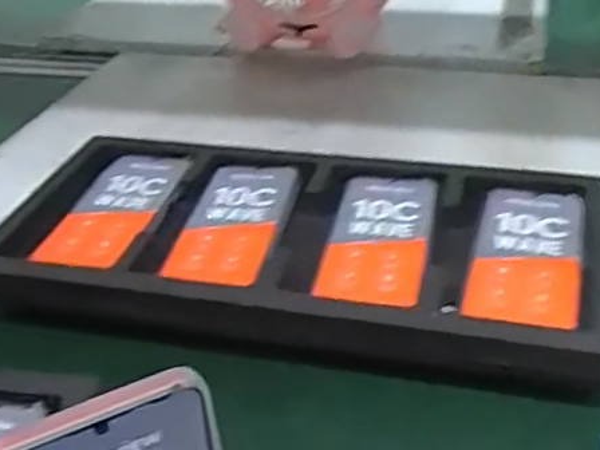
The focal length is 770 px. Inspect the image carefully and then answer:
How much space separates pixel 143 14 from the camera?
113.3 centimetres

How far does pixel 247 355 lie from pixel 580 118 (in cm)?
49.3

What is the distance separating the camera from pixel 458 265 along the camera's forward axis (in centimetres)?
57.0

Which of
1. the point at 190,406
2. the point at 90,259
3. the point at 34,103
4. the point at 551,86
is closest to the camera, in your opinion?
the point at 190,406

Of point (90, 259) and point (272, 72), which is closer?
point (90, 259)

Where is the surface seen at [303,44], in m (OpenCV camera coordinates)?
(0.004, -0.229, 0.978)

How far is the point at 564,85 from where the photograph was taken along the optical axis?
87.9 centimetres

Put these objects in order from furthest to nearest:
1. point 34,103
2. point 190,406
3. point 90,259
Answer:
point 34,103, point 90,259, point 190,406

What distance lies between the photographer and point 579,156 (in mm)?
722

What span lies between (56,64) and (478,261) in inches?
27.53

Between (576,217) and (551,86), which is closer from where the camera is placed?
(576,217)

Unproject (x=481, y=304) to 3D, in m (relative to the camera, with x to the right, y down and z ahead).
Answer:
(0.126, 0.055, 0.530)

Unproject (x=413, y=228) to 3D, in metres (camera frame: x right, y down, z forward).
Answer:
(0.090, 0.003, 0.607)

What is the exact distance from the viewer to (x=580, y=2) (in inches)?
49.46

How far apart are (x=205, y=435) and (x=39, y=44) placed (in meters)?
0.920

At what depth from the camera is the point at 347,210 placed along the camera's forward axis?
63.7 cm

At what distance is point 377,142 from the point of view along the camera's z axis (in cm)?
78.1

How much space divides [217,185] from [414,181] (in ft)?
0.565

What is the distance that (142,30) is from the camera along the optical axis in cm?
107.5

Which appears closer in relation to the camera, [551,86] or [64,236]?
[64,236]

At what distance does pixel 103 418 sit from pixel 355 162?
1.497 ft

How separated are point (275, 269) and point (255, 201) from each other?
0.343 ft

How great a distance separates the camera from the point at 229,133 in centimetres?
81.6
